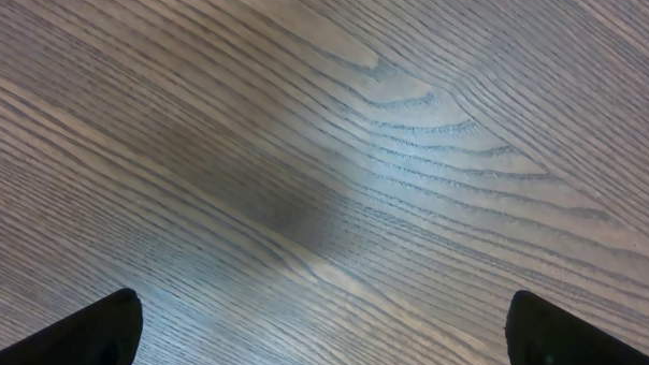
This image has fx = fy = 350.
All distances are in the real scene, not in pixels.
<question>Distance between pixel (631, 82) and pixel (169, 210) please</question>
<answer>30.1cm</answer>
<question>Find the distance between pixel (292, 241) and the camera.</question>
<answer>21.9cm</answer>
<question>Pixel (111, 259) to pixel (210, 321), how far?</question>
<answer>7.2cm</answer>
<question>In this photo, does pixel (304, 131) lie less than 45cm from the point the shot was taken from?</question>
<answer>Yes</answer>
<question>In this picture, how far from the camera is pixel (631, 82)?</question>
<answer>22.3cm</answer>
